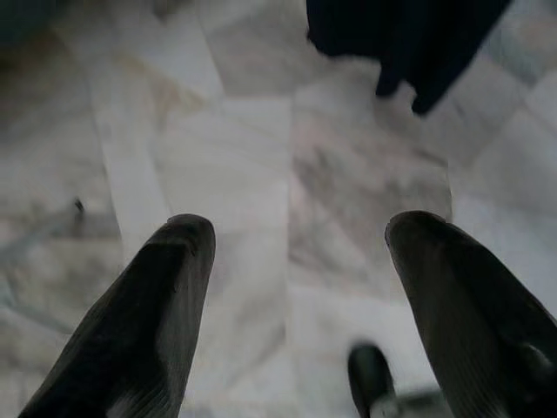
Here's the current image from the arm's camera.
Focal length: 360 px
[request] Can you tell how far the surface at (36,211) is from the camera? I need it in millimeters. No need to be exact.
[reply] 817 mm
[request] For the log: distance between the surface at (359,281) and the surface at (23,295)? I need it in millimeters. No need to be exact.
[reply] 742 mm
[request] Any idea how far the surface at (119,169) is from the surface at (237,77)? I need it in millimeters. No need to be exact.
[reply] 353 mm
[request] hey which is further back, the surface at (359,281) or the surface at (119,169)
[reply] the surface at (119,169)
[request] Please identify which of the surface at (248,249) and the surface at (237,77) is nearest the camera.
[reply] the surface at (248,249)
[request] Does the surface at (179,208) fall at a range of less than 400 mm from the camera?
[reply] no
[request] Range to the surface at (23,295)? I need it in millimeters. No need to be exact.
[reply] 781 mm
